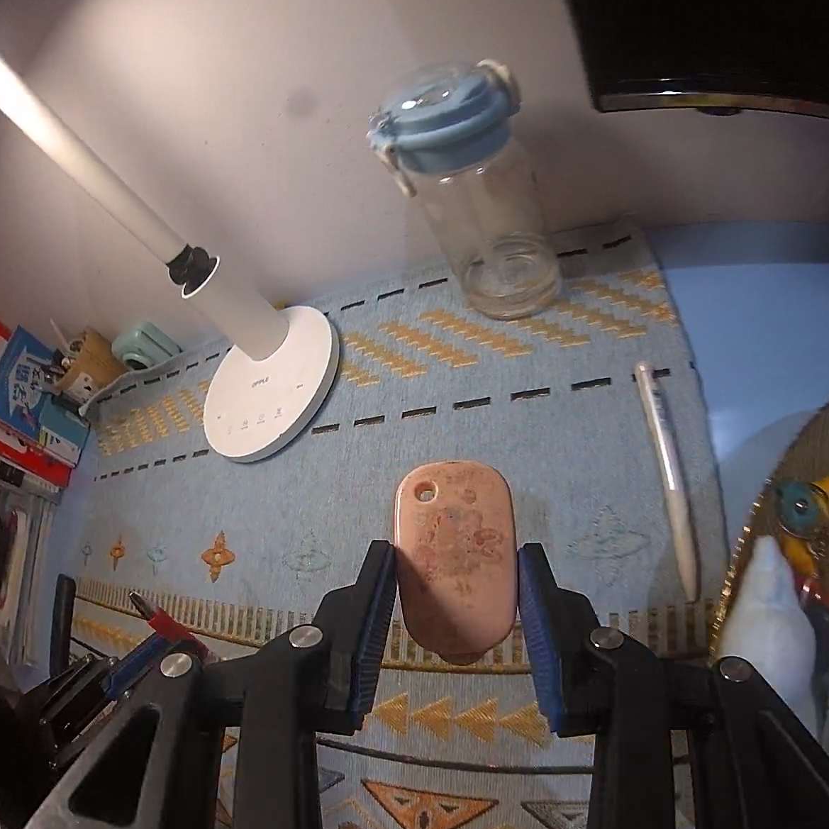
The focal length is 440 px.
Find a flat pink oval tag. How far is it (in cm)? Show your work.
Position in the image: (453, 547)
Edge pixels: (446, 461), (466, 664)
Apparent size = √((466 − 446)² + (664 − 461)²) = 204 px
Real size ≈ 5.8 cm
Distance from the camera = focal length × real size ÷ apparent size = 440 × 5.8 ÷ 204 = 12.5 cm
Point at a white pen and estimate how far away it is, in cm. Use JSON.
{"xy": [664, 469], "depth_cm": 22.3}
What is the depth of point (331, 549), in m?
0.284
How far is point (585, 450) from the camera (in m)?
0.253
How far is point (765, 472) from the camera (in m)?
0.201
